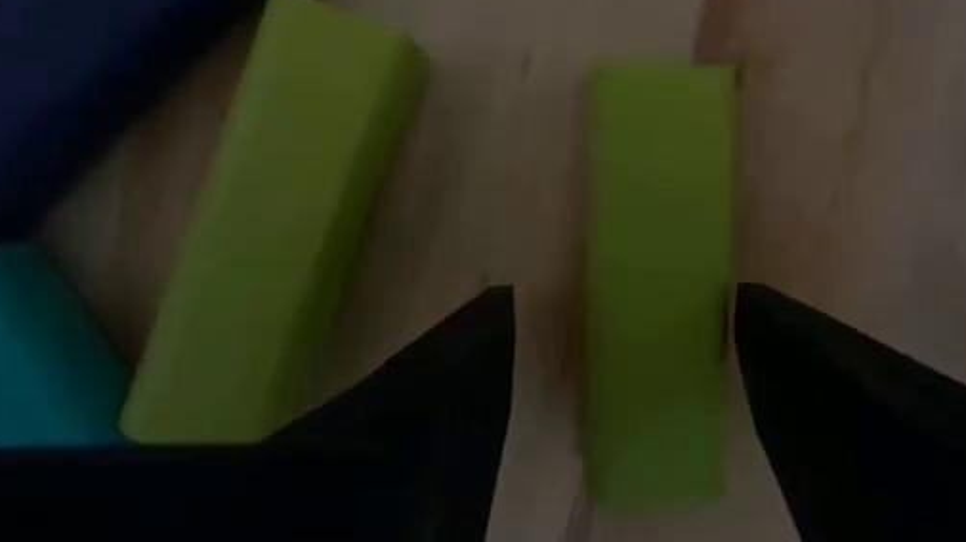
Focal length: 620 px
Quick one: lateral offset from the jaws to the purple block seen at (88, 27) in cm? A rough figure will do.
Probably 8 centimeters to the left.
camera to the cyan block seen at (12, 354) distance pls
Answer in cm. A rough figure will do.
10 centimeters, roughly.
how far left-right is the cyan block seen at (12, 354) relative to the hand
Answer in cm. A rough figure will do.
Roughly 10 centimeters to the left for the cyan block seen at (12, 354).
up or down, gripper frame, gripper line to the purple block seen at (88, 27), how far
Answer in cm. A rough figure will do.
Offset is 5 centimeters up.
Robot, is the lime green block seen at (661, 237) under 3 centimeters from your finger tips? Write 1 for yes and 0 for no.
1
